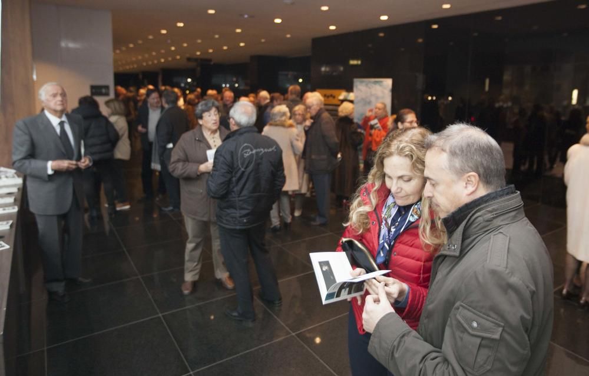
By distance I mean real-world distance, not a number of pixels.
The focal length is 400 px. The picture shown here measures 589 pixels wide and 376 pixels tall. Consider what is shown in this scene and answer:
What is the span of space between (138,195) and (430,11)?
6.67 m

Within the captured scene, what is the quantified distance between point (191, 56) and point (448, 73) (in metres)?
12.8

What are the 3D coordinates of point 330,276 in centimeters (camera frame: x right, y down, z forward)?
(14, 35, 158)

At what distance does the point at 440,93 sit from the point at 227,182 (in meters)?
7.30

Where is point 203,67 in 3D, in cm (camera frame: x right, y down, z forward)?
(-497, -659, 2200)

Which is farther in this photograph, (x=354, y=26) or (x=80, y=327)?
(x=354, y=26)

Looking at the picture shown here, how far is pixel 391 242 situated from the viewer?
167 centimetres

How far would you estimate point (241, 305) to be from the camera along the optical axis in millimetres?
3279

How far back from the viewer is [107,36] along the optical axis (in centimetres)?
827

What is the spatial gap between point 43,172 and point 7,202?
38 cm

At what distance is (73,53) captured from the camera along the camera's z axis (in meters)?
8.02

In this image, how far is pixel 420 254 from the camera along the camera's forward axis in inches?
62.1

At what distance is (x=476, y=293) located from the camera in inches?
39.6

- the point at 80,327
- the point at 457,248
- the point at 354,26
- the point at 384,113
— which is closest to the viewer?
the point at 457,248

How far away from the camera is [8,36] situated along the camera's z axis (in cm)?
451

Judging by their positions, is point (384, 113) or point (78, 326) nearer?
point (78, 326)

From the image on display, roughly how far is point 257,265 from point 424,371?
2.46 metres

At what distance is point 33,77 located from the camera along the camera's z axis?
694cm

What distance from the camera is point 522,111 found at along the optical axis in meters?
7.62

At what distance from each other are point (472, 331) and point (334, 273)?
665mm

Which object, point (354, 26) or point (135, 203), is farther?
point (354, 26)

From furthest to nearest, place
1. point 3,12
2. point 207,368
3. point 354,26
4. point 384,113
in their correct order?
1. point 354,26
2. point 384,113
3. point 3,12
4. point 207,368

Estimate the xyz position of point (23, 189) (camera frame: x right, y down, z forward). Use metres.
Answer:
(-3.20, 0.01, 4.76)
